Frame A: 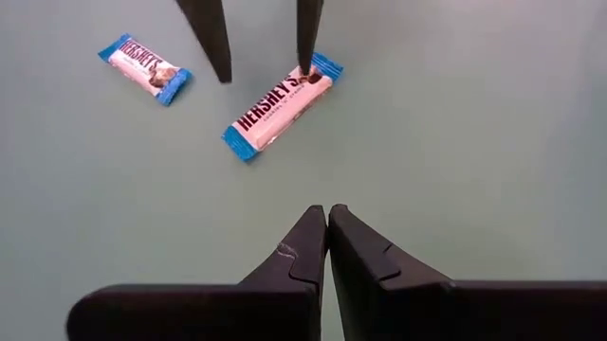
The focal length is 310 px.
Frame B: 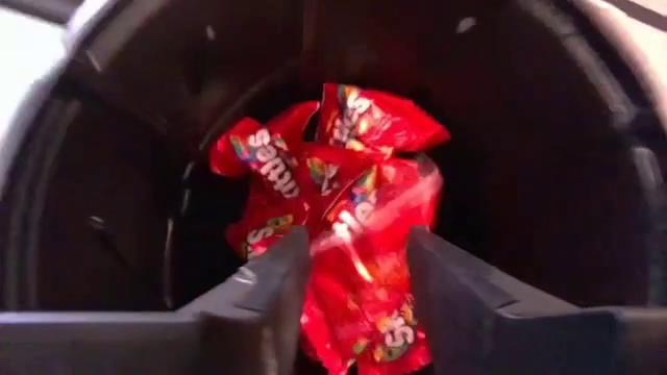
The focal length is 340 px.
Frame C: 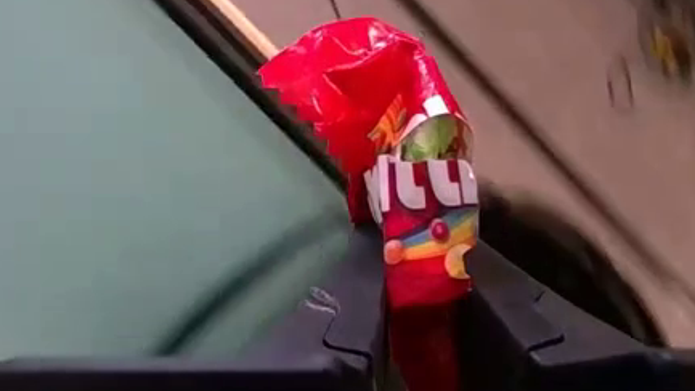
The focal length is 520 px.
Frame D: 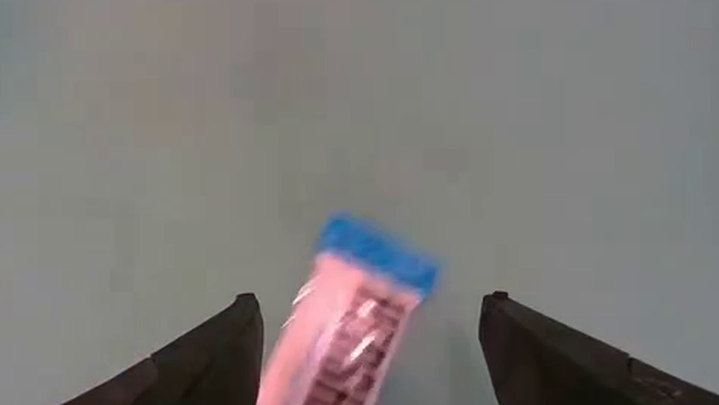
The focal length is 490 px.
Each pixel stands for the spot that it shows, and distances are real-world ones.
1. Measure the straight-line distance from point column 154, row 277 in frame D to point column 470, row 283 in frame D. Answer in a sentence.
Point column 470, row 283 in frame D lies at a distance from point column 154, row 277 in frame D of about 8.4 centimeters.
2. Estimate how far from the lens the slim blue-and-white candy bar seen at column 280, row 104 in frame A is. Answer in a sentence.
From the lens, the slim blue-and-white candy bar seen at column 280, row 104 in frame A is about 21.7 centimeters away.
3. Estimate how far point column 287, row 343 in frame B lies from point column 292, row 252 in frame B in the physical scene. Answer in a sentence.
Point column 292, row 252 in frame B and point column 287, row 343 in frame B sit about 2.0 centimeters from each other.
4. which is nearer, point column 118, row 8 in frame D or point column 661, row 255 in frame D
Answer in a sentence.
For point column 118, row 8 in frame D versus point column 661, row 255 in frame D, closer to the camera is point column 661, row 255 in frame D.
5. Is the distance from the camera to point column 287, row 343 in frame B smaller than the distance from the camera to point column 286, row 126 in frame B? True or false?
True
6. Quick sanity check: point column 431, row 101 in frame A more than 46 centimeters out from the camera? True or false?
False
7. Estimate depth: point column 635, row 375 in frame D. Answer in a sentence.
Point column 635, row 375 in frame D appears at a camera distance of 6.9 centimeters.
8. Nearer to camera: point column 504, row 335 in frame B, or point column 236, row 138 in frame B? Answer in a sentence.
Measured from the camera, the closer of point column 504, row 335 in frame B and point column 236, row 138 in frame B is point column 504, row 335 in frame B.
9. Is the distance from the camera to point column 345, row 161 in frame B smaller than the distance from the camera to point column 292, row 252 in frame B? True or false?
False
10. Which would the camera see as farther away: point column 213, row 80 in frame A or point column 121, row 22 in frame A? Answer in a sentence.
Seen from the camera, of point column 213, row 80 in frame A and point column 121, row 22 in frame A the further one is point column 121, row 22 in frame A.
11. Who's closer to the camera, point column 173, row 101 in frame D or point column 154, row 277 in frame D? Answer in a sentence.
Weighing point column 173, row 101 in frame D against point column 154, row 277 in frame D for camera distance, the nearer is point column 154, row 277 in frame D.
